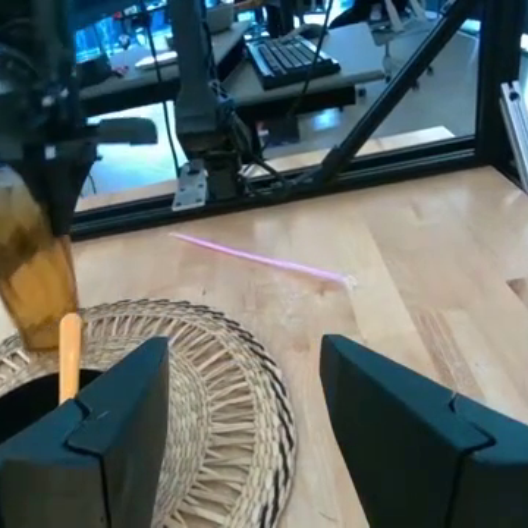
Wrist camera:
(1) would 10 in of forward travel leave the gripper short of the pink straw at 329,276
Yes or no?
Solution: yes
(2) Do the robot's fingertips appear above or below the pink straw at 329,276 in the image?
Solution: below
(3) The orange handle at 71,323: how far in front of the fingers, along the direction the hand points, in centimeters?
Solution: 25.6 cm
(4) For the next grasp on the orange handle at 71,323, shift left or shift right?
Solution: left
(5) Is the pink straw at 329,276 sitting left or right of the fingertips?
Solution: right
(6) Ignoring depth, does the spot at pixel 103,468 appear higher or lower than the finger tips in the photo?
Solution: lower
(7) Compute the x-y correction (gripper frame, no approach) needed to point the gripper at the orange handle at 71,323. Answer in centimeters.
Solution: left by 11.5 cm and down by 11.9 cm
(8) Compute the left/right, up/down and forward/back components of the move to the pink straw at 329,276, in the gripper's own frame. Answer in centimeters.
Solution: right by 13.1 cm, down by 12.7 cm and forward by 38.6 cm
